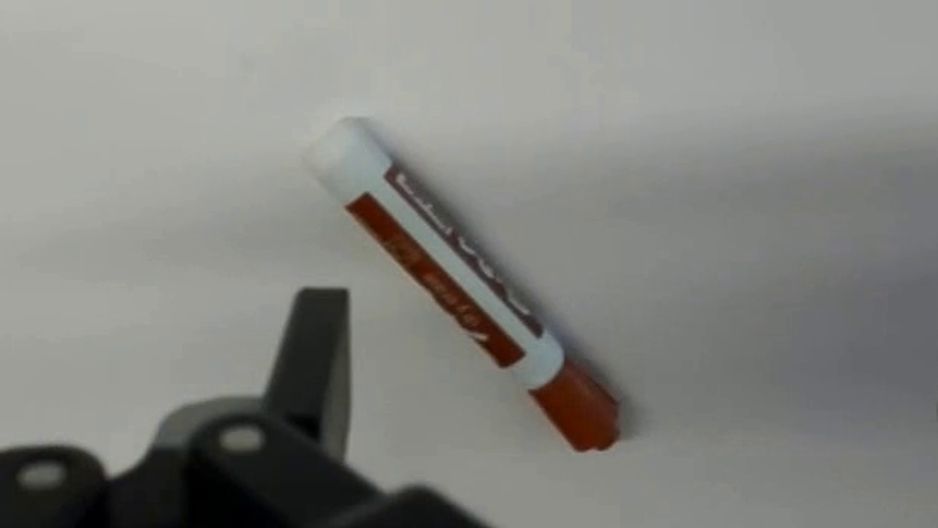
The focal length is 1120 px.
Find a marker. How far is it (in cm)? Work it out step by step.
Pixel: (374, 187)
Endpoints: (326, 134), (611, 443)
Size in the image = √((611 - 326)² + (443 - 134)²) = 420 px
Real size ≈ 11.7 cm
Depth = focal length × real size / size in the image = 1120 × 11.7 / 420 = 31.2 cm
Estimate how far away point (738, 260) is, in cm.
31.1
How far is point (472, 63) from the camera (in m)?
0.29
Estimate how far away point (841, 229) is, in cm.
30.8
